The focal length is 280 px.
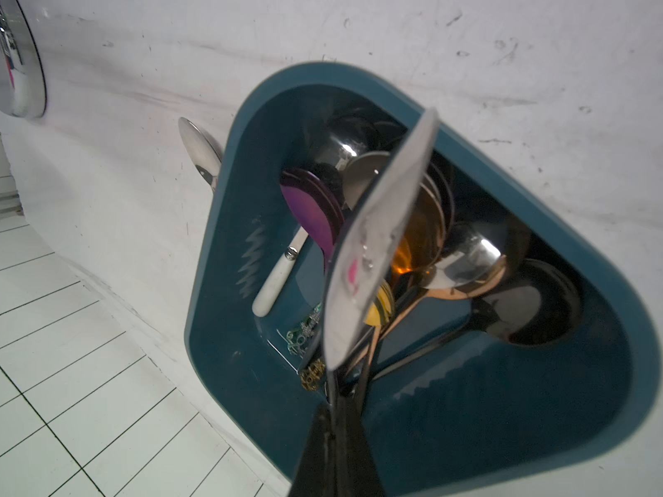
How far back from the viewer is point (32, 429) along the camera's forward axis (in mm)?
377

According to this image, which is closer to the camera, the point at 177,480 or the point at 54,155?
the point at 54,155

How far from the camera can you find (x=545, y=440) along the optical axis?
115 millimetres

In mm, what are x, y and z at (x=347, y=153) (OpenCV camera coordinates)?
(8, -41, 129)

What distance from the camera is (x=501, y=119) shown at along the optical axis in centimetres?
11.4

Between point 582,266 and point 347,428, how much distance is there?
0.077m

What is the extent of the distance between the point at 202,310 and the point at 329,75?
0.467ft

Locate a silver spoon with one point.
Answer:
(379,242)

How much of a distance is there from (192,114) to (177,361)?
13.25 inches

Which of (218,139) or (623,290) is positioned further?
(218,139)

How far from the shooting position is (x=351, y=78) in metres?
0.085

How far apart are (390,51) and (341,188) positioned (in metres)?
0.061

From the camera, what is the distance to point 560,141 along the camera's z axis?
0.350 ft

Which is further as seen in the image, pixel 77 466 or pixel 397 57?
pixel 77 466

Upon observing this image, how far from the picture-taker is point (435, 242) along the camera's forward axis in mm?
116

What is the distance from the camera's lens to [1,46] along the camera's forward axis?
0.823 feet

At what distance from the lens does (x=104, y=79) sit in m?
0.230

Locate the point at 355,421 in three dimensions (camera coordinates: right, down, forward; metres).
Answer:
(0.007, 0.046, 0.079)
